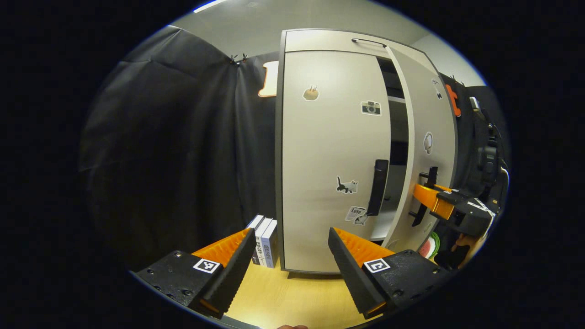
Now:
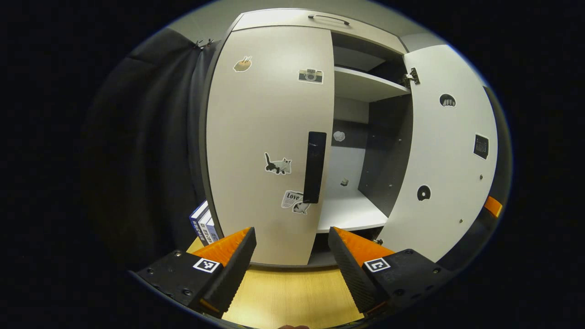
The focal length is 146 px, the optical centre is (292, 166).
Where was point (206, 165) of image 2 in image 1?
[280, 185]
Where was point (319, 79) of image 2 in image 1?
[378, 111]
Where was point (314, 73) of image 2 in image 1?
[373, 105]
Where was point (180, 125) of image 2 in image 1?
[228, 142]
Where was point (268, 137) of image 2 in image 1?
[340, 163]
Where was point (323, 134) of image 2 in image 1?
[386, 161]
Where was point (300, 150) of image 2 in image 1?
[367, 173]
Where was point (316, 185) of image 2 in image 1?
[378, 202]
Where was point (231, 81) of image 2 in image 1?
[303, 109]
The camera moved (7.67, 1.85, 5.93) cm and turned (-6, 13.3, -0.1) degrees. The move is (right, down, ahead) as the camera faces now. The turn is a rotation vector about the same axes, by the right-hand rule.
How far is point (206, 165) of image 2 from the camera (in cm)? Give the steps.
In image 1: (280, 185)
Lens distortion: too large to triangulate
Depth ≈ 27.6 cm
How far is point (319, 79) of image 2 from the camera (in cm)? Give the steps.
In image 1: (378, 111)
Lens distortion: too large to triangulate
Depth ≈ 23.1 cm
